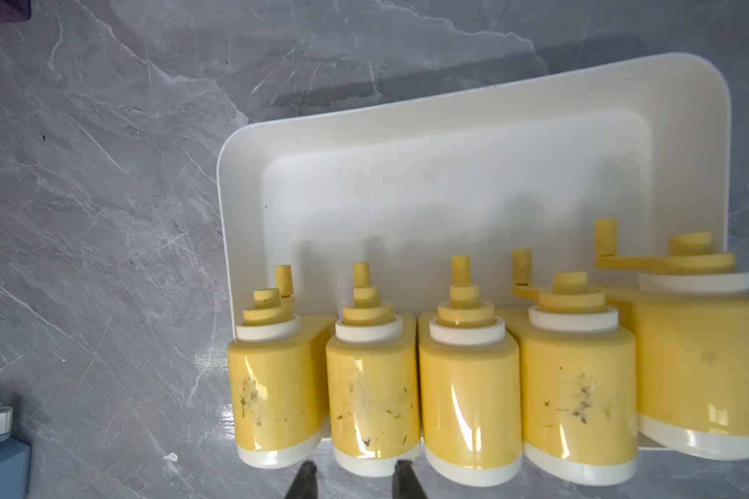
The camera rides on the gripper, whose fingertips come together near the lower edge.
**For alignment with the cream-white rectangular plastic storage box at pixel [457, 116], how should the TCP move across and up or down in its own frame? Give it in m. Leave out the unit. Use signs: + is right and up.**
(0.059, 0.085)

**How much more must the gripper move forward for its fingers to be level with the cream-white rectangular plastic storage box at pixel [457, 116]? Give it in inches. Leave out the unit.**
6.3

